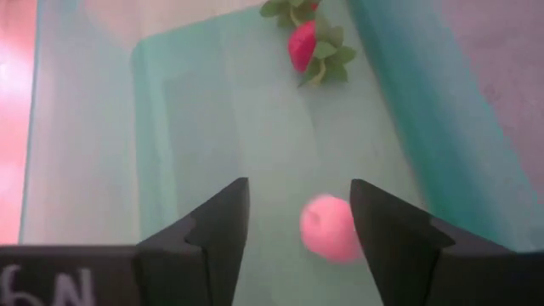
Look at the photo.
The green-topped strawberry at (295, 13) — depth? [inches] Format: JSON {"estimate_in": 7.2}
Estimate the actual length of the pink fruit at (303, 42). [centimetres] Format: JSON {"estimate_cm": 2.8}
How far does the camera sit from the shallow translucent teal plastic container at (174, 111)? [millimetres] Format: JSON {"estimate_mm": 192}
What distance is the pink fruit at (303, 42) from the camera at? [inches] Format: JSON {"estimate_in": 6.6}
